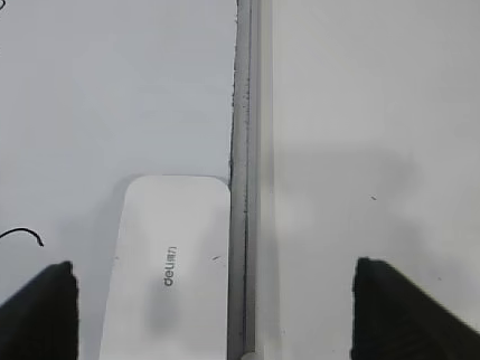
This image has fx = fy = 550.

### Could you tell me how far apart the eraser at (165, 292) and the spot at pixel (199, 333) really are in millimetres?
Around 28 millimetres.

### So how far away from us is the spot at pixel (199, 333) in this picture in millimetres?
Around 274 millimetres.

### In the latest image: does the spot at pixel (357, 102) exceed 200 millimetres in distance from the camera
Yes.

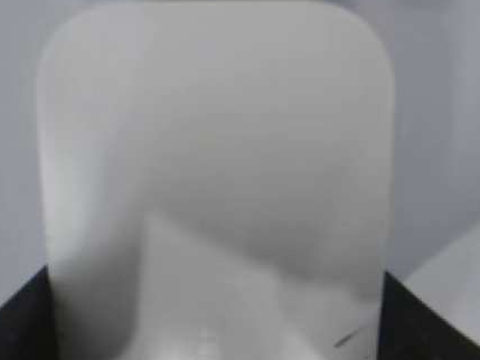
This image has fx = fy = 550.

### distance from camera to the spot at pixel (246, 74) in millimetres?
Around 92 millimetres.

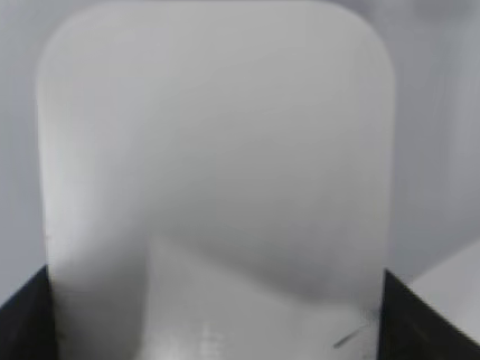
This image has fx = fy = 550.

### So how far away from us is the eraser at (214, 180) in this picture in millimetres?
Around 96 millimetres.

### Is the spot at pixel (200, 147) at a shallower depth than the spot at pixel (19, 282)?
Yes.

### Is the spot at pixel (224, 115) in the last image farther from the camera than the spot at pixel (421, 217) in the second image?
No.

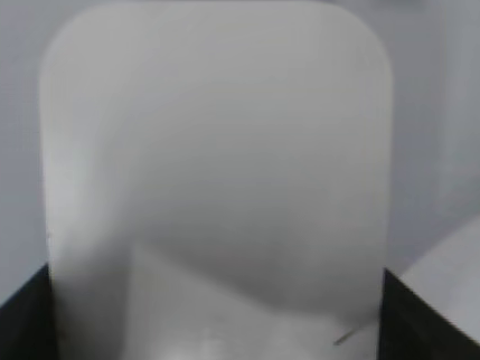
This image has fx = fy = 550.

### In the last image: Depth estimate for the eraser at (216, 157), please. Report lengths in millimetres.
Around 96 millimetres.

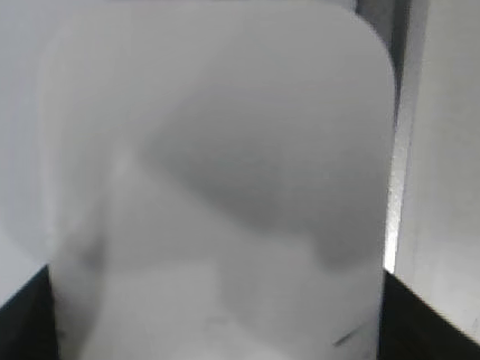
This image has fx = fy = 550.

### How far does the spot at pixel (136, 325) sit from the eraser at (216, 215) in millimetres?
Around 26 millimetres.

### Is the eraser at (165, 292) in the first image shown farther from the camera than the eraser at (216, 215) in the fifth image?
Yes.

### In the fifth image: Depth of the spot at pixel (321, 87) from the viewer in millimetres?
Around 93 millimetres.

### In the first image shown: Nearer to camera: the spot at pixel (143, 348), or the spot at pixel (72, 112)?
The spot at pixel (143, 348).

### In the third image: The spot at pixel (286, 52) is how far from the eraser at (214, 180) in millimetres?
Around 25 millimetres.

